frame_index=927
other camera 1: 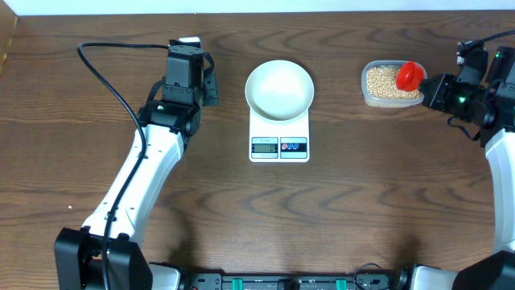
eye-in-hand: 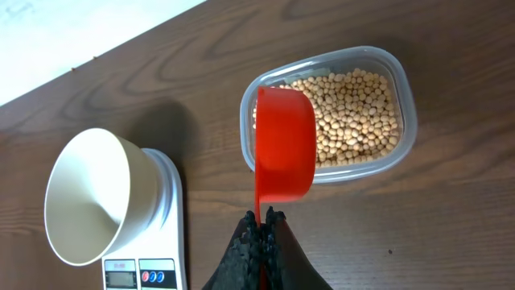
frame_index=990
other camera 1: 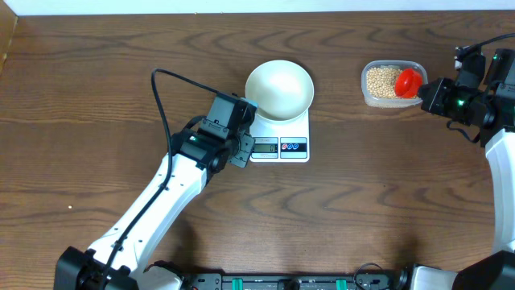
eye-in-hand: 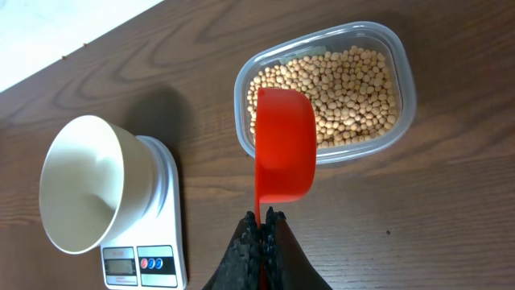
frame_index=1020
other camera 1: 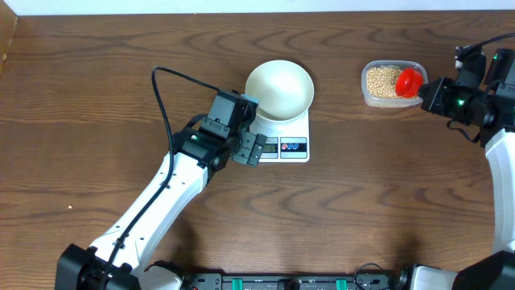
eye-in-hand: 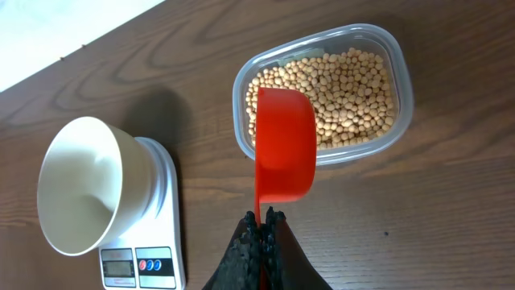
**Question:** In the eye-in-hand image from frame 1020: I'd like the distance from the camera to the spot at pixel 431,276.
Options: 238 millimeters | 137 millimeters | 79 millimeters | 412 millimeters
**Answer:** 238 millimeters

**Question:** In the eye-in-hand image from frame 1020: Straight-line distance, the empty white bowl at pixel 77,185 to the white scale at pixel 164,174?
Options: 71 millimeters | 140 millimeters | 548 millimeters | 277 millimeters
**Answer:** 140 millimeters

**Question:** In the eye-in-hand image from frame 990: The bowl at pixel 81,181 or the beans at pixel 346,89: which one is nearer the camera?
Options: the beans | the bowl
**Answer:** the beans

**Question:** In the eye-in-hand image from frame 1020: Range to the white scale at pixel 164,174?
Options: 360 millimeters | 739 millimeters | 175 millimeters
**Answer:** 360 millimeters

